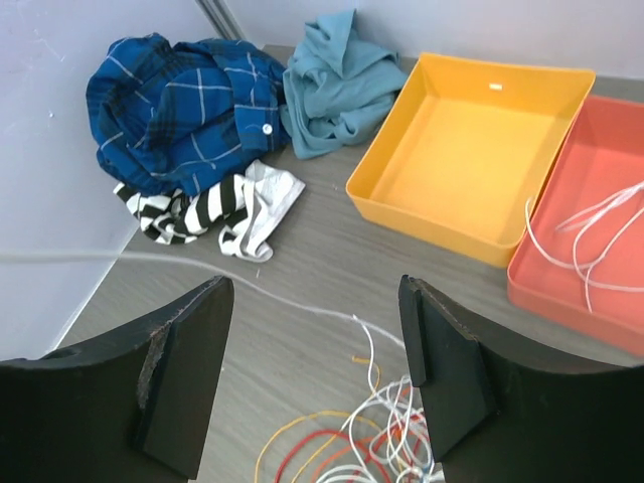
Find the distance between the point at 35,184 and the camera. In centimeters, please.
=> ~53.5 cm
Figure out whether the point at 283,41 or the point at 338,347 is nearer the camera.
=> the point at 338,347
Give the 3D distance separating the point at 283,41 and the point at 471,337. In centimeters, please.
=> ~68.9 cm
